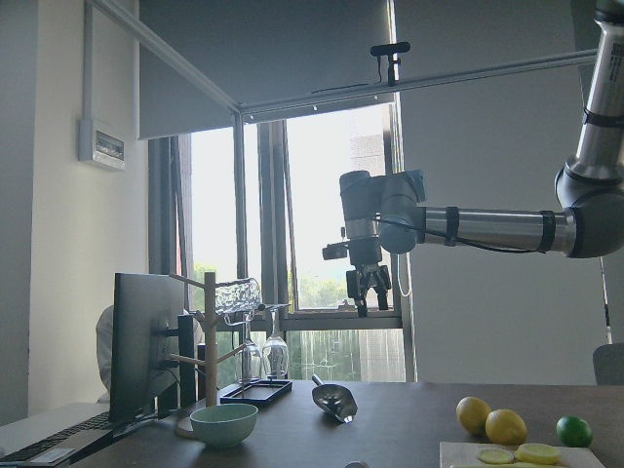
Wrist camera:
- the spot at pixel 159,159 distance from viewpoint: 3.13 metres
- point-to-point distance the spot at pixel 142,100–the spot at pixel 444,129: 1.93 metres
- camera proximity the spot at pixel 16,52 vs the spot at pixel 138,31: the spot at pixel 138,31
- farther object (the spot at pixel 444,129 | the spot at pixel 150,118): the spot at pixel 150,118
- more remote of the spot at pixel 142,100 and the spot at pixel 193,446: the spot at pixel 142,100
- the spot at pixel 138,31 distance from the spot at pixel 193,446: 0.91 metres
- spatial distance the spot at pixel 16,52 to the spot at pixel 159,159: 1.04 metres
